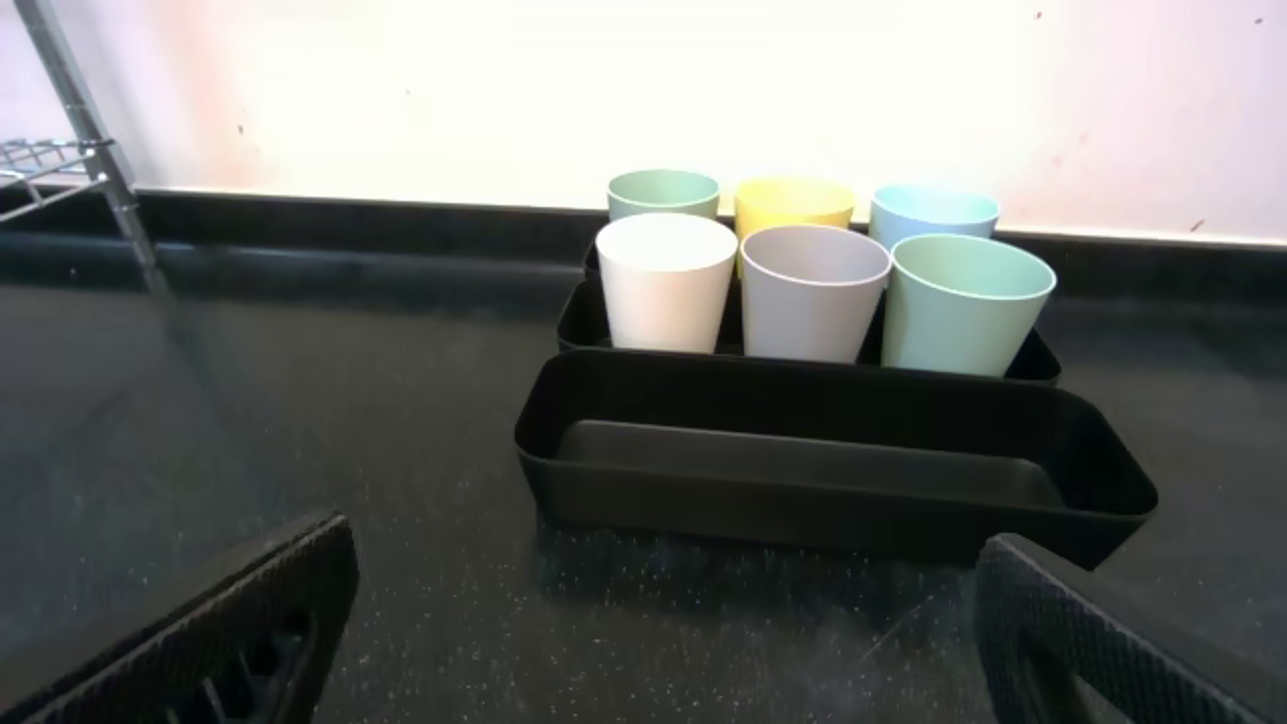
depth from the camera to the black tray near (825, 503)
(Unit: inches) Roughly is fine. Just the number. 10
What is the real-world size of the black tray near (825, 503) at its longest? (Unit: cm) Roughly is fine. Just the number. 26
